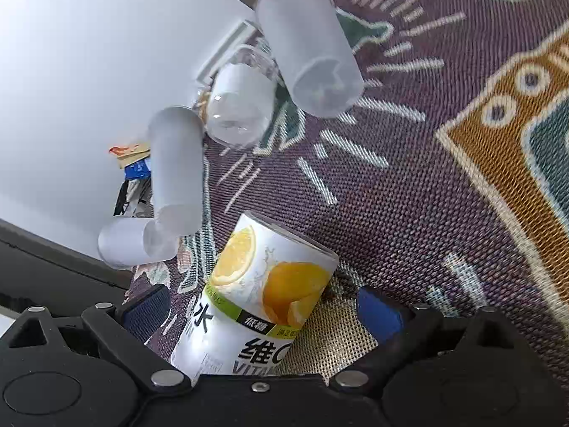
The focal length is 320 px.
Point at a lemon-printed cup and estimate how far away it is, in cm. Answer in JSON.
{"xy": [271, 275], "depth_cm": 14.8}
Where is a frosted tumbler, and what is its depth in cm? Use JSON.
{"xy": [297, 17], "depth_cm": 22.8}
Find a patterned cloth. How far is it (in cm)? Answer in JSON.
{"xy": [446, 192], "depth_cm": 13.9}
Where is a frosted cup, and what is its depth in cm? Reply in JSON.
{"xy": [128, 241], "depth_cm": 38.6}
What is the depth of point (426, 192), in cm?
14.9
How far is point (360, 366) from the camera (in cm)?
6.1
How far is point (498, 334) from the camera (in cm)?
6.6
